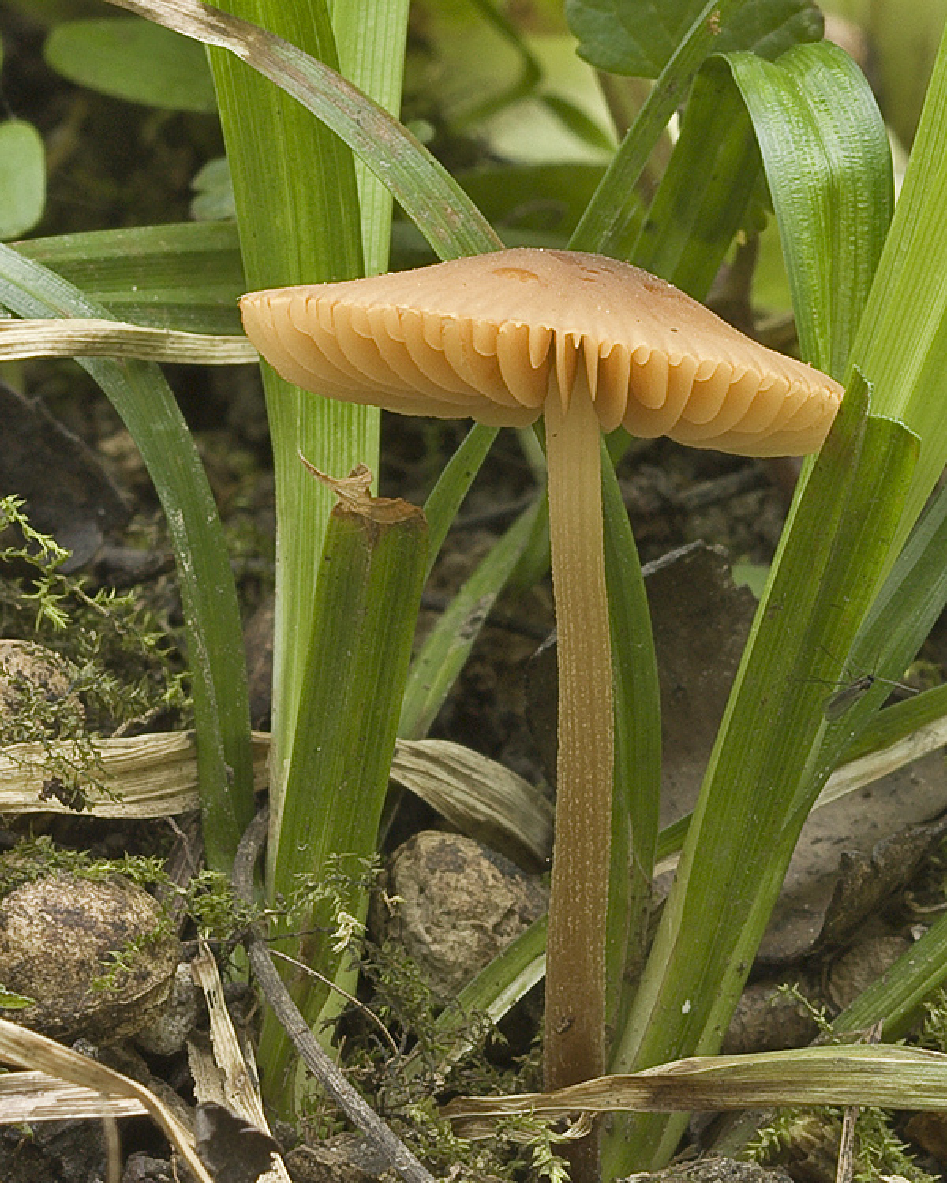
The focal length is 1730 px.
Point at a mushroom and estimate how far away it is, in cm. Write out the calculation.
Position in the image: (581, 393)
Endpoints: (524, 248), (600, 1074)
Size in the image = sqrt((600 - 524)**2 + (1074 - 248)**2) = 829 px
Actual size ~ 5.4 cm
Depth = focal length * actual size / size in the image = 1730 * 5.4 / 829 = 11.3 cm
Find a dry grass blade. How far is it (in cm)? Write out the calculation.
Position in the image: (477, 797)
Endpoints: (396, 746), (551, 843)
Size in the image = sqrt((551 - 396)**2 + (843 - 746)**2) = 183 px
Actual size ~ 1.5 cm
Depth = focal length * actual size / size in the image = 1730 * 1.5 / 183 = 14.2 cm
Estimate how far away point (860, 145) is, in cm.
13.1
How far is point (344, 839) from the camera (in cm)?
12.6
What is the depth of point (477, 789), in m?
0.143
